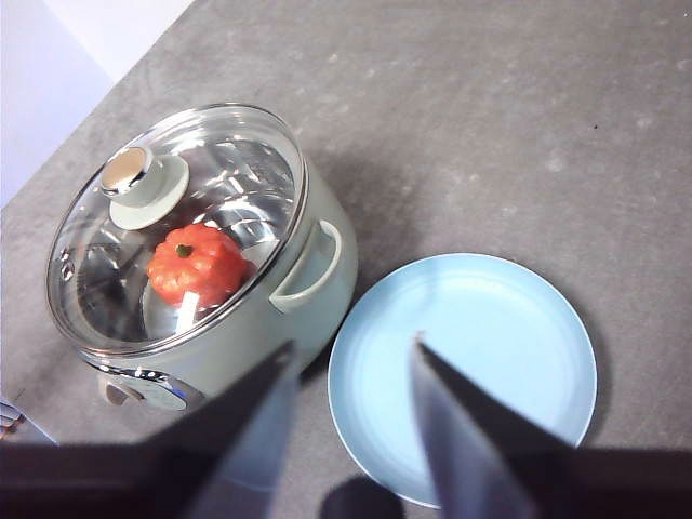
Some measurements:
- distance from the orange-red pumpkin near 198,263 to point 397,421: 206 mm
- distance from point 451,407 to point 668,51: 550 mm
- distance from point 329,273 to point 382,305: 113 mm
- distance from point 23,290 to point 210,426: 693 mm
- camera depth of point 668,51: 491 mm
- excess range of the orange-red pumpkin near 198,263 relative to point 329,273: 69 mm
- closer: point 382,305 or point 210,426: Point 210,426
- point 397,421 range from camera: 386 mm
